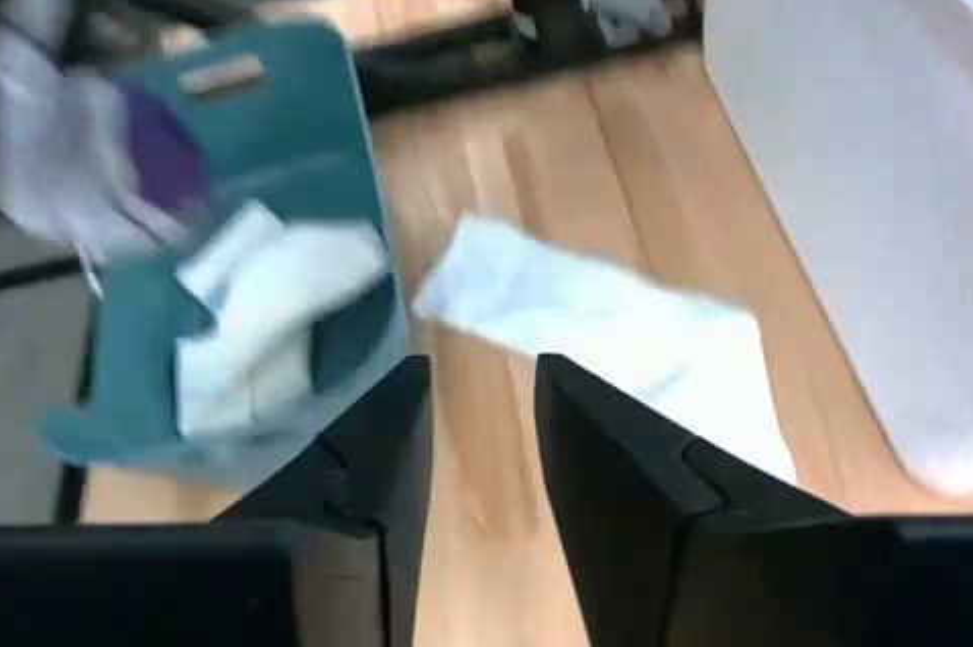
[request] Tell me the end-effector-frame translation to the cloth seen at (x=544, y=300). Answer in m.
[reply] right: 0.06, down: 0.10, forward: 0.29
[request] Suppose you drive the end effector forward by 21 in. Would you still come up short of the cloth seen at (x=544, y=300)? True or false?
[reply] False
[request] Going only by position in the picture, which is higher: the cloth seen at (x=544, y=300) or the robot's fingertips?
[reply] The cloth seen at (x=544, y=300)
